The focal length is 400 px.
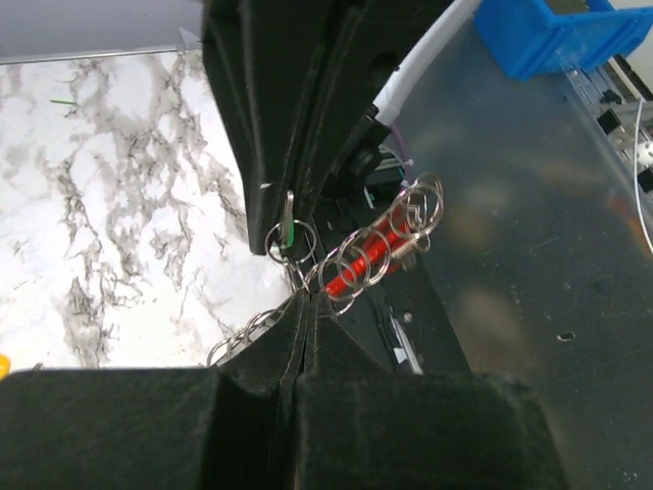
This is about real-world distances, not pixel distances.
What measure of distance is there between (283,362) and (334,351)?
0.50 inches

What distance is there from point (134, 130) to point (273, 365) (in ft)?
1.58

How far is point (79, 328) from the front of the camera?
379 mm

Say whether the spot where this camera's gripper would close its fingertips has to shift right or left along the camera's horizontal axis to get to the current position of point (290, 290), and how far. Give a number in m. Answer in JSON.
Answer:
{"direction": "left", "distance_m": 0.036}

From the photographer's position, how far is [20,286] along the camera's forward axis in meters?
0.38

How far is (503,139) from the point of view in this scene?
22.64 inches

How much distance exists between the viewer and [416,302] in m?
0.45

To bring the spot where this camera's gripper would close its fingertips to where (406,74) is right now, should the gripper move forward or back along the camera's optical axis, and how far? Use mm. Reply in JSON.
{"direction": "forward", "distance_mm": 180}

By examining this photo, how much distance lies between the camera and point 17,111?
45.7 cm

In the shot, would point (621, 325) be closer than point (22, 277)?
No

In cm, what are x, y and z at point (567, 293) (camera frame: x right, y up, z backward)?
(29.6, -5.4, -49.2)

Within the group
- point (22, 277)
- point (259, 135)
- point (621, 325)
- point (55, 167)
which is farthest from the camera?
point (621, 325)

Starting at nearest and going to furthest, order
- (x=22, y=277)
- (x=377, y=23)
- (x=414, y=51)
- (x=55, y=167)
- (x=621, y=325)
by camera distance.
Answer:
(x=377, y=23)
(x=414, y=51)
(x=22, y=277)
(x=55, y=167)
(x=621, y=325)

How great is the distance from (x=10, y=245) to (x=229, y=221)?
0.22 m

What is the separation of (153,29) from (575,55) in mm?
634

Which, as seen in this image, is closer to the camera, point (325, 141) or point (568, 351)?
point (325, 141)

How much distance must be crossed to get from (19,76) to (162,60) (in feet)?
0.54

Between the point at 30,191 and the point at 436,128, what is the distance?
0.50 metres

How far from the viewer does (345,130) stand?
114mm

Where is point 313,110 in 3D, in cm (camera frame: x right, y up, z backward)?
(-0.4, 3.8, -10.8)

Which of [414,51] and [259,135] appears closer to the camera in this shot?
[259,135]

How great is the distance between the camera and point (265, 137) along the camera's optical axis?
0.360 ft

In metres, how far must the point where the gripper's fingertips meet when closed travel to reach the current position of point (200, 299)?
0.29

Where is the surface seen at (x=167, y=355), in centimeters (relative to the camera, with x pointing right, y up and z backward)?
(-15.6, -10.2, -38.4)

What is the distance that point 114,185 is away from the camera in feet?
1.45

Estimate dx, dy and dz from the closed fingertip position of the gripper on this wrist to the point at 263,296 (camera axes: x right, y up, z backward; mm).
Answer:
(-63, -31, -275)

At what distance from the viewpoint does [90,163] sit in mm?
448
